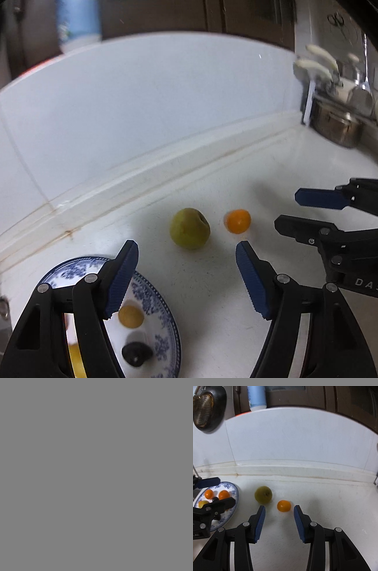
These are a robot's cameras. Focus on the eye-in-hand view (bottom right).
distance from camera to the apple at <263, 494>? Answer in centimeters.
The depth is 21.6 cm.
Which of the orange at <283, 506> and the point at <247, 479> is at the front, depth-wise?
The orange at <283, 506> is closer to the camera.
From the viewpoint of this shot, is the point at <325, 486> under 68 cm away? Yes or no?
Yes.
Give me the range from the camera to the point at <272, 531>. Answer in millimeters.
Roughly 174 mm from the viewpoint.
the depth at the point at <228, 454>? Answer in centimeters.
The camera is 30.8 cm from the point at <228, 454>.
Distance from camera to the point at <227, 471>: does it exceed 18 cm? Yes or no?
Yes.
